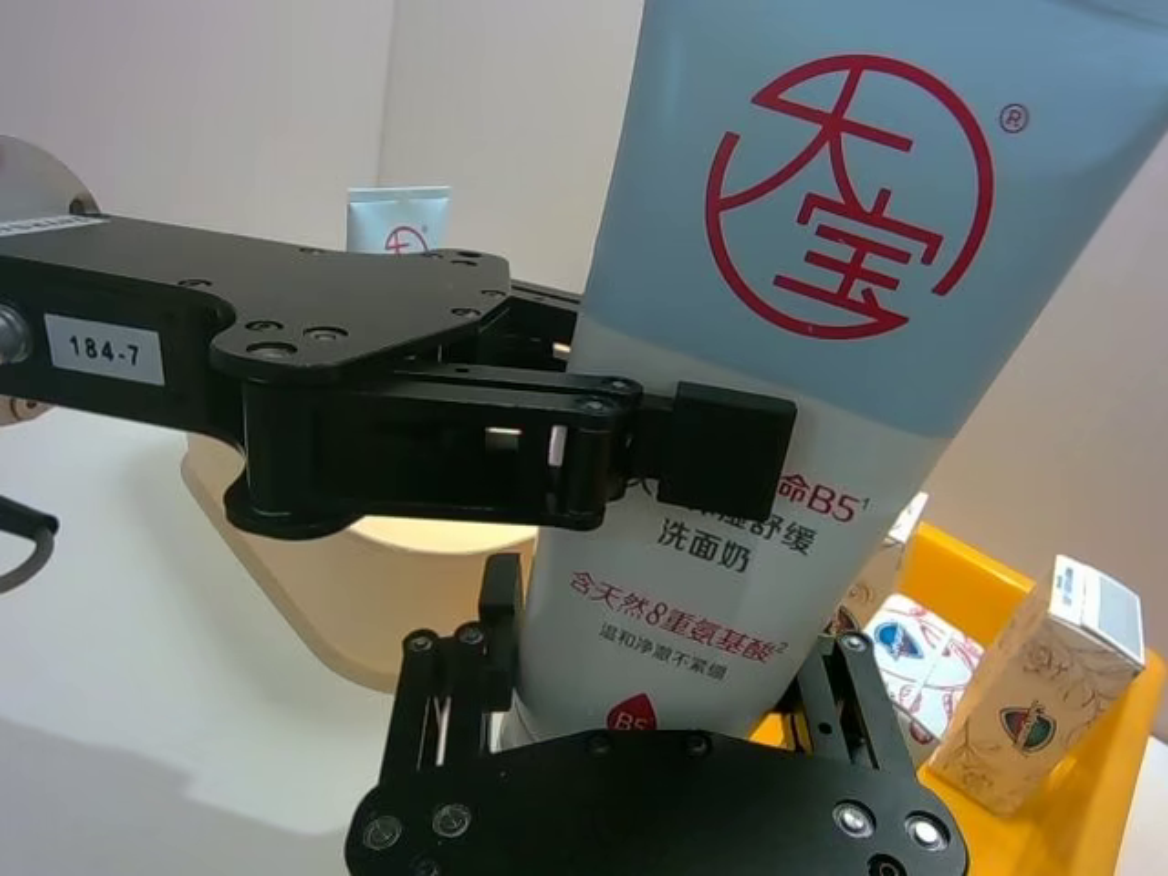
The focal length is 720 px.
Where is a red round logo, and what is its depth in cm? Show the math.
Pixel: (836, 292)
Edge pixels: (707, 197), (993, 197)
Span in the image = 993 - 707 = 286 px
Actual span ≈ 3.2 cm
Depth = focal length × actual span / span in the image = 720 × 3.2 / 286 = 8.1 cm
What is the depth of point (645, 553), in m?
0.113
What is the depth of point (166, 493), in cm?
37.9
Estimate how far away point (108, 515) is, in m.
0.357
